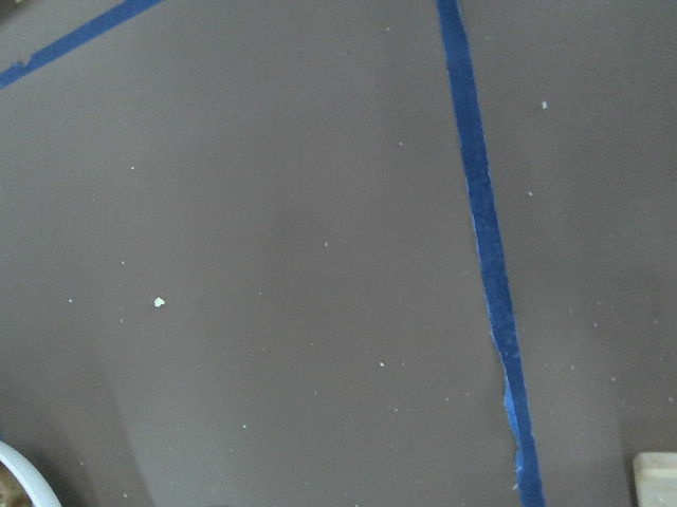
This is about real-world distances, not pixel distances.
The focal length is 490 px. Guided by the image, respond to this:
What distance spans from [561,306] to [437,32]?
0.388 feet

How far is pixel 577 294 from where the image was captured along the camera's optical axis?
18.4 centimetres

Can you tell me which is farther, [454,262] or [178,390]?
[178,390]

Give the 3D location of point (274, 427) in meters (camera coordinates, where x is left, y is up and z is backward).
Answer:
(0.034, -0.092, -0.257)

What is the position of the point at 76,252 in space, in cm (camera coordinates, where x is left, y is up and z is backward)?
(16.8, -0.1, -31.1)

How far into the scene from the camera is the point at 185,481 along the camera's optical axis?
29.2cm

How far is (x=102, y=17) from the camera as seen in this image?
10.86 inches

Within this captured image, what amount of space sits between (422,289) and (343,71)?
10.2 centimetres

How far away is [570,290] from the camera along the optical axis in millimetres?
185

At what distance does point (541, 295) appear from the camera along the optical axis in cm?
19.0

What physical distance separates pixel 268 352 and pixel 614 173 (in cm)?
17.5

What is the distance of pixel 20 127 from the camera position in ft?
1.05

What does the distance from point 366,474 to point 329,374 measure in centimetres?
5.1

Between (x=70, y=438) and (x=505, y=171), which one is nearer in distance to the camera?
(x=505, y=171)

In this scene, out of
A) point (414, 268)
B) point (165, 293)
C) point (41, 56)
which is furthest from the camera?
point (41, 56)

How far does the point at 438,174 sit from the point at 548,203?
4.4 centimetres

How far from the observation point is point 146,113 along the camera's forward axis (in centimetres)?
27.0

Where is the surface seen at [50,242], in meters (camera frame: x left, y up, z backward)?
(0.191, 0.006, -0.322)

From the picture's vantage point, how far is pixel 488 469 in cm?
20.8

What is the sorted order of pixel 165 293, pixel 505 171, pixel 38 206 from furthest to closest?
1. pixel 38 206
2. pixel 165 293
3. pixel 505 171

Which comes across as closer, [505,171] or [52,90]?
[505,171]

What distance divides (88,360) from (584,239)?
0.30 m

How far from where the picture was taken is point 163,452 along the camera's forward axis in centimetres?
29.8
